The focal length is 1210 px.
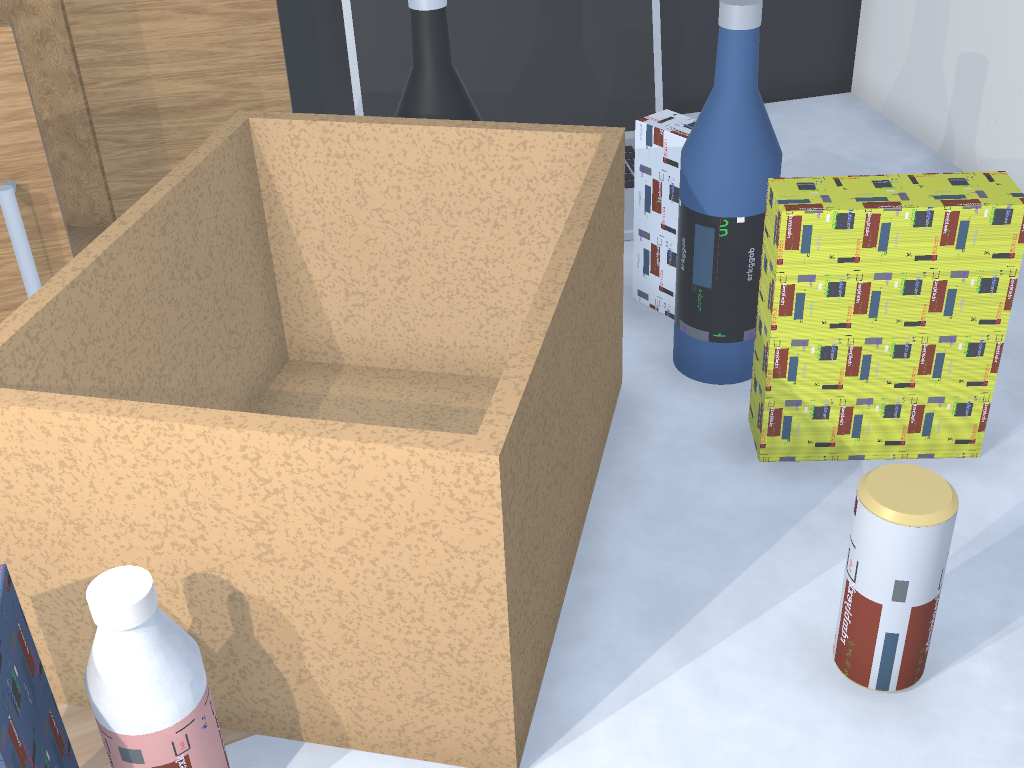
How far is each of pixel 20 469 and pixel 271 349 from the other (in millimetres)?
388

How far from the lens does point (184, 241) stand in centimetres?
83.4

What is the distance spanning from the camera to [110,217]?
4.117ft

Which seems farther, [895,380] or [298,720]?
[895,380]

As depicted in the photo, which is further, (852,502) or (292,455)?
(852,502)

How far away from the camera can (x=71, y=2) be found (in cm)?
113.6

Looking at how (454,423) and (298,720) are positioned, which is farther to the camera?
(454,423)

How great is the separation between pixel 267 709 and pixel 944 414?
51.4cm

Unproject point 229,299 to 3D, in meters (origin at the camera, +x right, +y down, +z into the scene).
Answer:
(-0.214, -0.064, 0.911)

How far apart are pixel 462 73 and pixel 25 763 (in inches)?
38.43

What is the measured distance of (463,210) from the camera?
3.015ft

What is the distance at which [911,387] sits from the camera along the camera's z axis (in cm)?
85.7

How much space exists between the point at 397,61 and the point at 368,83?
1.58 inches

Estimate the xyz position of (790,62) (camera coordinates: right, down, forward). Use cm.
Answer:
(34.4, -39.7, 148.8)

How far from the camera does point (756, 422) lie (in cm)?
90.3

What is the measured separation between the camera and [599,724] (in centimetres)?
69.6

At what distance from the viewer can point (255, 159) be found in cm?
93.4
